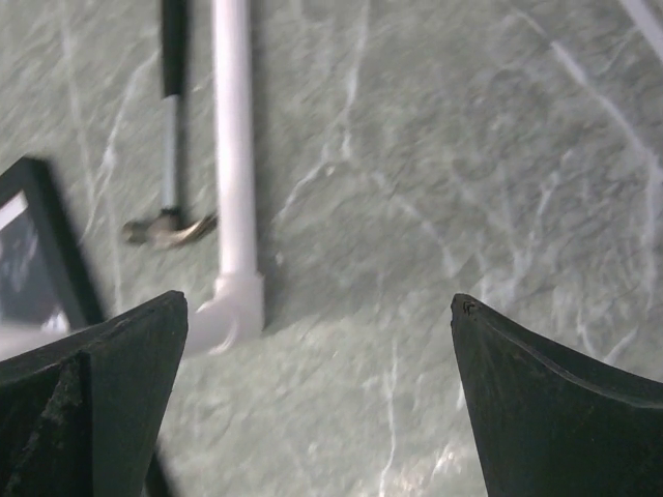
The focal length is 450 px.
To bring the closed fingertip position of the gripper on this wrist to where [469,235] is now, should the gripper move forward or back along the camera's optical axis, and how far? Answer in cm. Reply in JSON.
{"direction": "forward", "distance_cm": 13.0}

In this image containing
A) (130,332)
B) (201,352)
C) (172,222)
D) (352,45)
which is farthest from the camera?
(172,222)

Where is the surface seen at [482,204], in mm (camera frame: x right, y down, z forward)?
(93, -27, 277)

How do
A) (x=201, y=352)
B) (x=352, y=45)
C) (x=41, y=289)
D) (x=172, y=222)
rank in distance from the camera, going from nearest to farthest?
(x=201, y=352), (x=352, y=45), (x=172, y=222), (x=41, y=289)

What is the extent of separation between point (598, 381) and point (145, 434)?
0.106 meters

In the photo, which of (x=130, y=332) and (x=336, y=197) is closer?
(x=130, y=332)

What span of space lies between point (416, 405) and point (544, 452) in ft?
0.709

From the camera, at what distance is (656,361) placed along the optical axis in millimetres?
243

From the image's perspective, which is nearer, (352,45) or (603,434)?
(603,434)

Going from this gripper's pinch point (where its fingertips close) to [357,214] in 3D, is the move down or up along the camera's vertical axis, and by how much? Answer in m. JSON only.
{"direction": "up", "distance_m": 0.041}

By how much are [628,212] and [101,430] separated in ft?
0.891

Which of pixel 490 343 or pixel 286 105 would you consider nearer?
pixel 490 343

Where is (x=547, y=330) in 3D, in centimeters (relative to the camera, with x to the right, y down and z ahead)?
(12.7, 4.8, 26.2)

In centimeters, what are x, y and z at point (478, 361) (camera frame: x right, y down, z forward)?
(3.9, 3.0, 11.9)

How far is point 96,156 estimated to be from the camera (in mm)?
391

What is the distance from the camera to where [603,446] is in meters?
0.064

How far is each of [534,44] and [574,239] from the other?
0.396 ft

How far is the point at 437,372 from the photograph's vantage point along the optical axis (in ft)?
0.932

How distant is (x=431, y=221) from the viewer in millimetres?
288

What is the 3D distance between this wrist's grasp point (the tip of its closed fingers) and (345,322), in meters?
0.161

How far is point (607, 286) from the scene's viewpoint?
0.252m

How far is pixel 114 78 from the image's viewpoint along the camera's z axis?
386 millimetres

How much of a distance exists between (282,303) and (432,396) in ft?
0.393

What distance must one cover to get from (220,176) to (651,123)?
266mm

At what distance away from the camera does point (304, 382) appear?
1.038 feet

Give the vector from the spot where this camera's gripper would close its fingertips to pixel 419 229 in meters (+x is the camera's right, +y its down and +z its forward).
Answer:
(0.061, -0.030, 0.141)

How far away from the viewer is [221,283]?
306 mm
